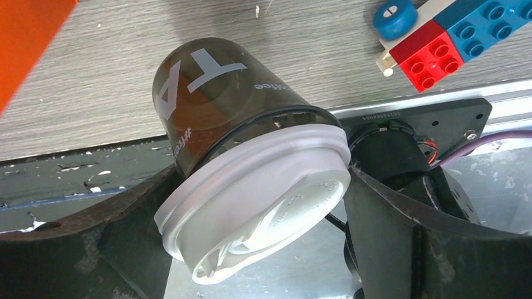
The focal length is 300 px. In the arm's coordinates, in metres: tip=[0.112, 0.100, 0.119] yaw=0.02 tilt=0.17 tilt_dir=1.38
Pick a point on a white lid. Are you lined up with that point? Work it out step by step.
White lid: at (262, 192)
Going straight down, the gripper lands at: (264, 173)
Gap right in the picture ~ 0.000 m
Gap up in the picture ~ 0.036 m (as if seen from straight overhead; perspective puts the point's pixel below the landing spot)
Picture right, in the arm's axes = (cos(yaw), sin(yaw)) = (cos(0.02), sin(0.02)) = (1.000, 0.020)
Picture up, in the arm's axes = (-sin(yaw), cos(yaw)) = (-0.020, 1.000)
Move = gap right * picture right + gap up * picture up = 0.000 * (1.000, 0.020) + 0.036 * (-0.020, 1.000) = (-0.001, 0.036) m
Target = tip + move = (0.112, 0.100) + (-0.001, 0.036) = (0.111, 0.136) m
Distance to move = sqrt((-0.001)**2 + 0.036**2) = 0.036 m
Lined up (within 0.02 m)? 0.036 >= 0.02, so no
